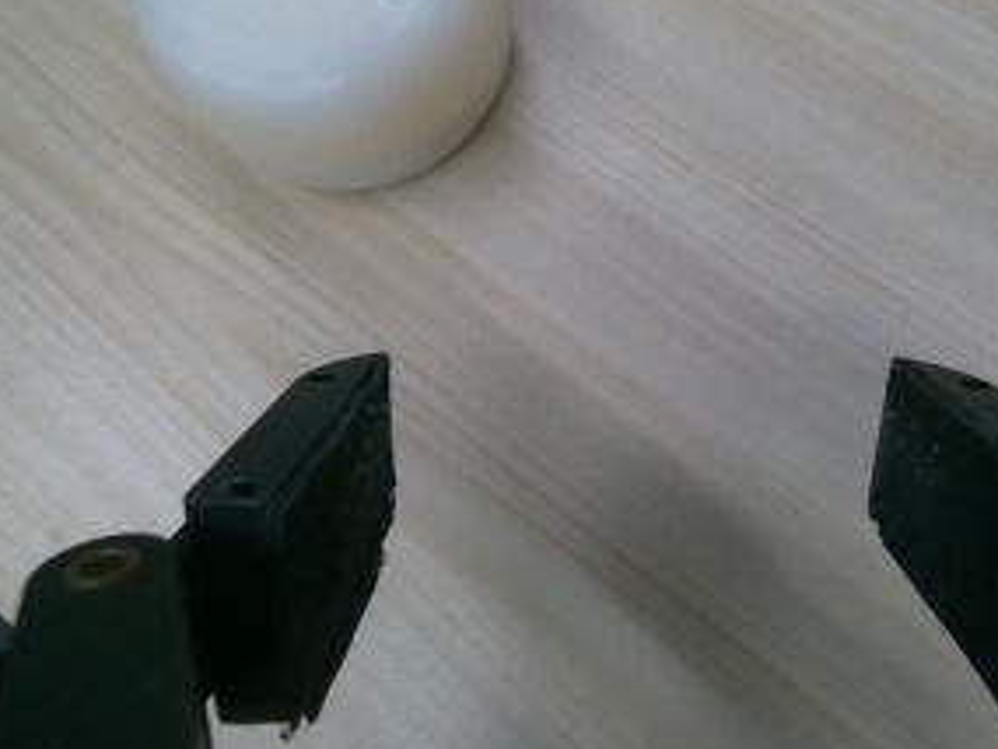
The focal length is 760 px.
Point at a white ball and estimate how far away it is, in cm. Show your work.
Location: (327, 29)
Opposite edges: (152, 57), (506, 57)
Apparent span = 506 − 152 = 354 px
Physical span ≈ 6.0 cm
Depth = focal length × physical span ÷ apparent span = 760 × 6.0 ÷ 354 = 12.9 cm
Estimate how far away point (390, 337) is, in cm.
14.7
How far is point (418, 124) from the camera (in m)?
0.132
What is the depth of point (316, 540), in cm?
7.3
